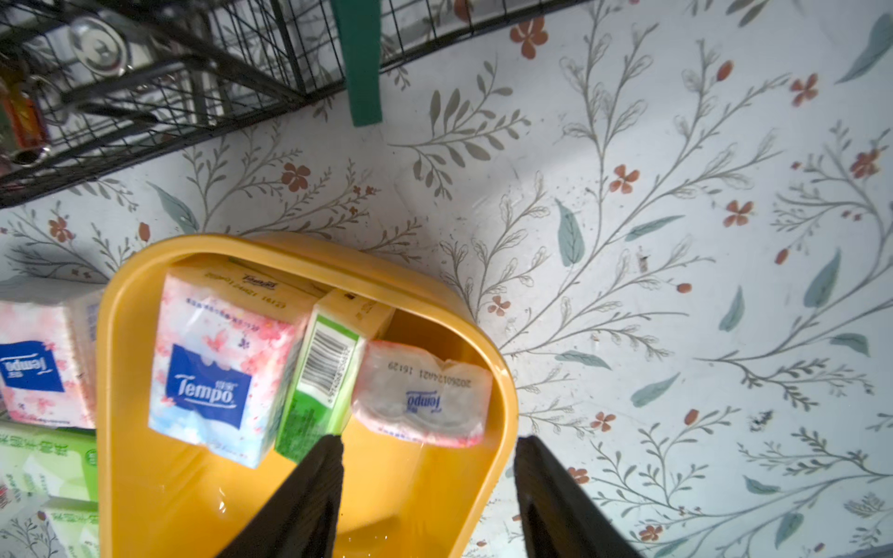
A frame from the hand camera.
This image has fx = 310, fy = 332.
If the camera were pointing due north, would the green packet at column 349, row 318 be east or west of the pink-and-white pocket tissue packet at column 63, row 330?

east

Scanning the image like a line of Arabic text, which would you come to first, the pink-and-white pocket tissue packet at column 63, row 330 or the green packet at column 349, row 318?

the green packet

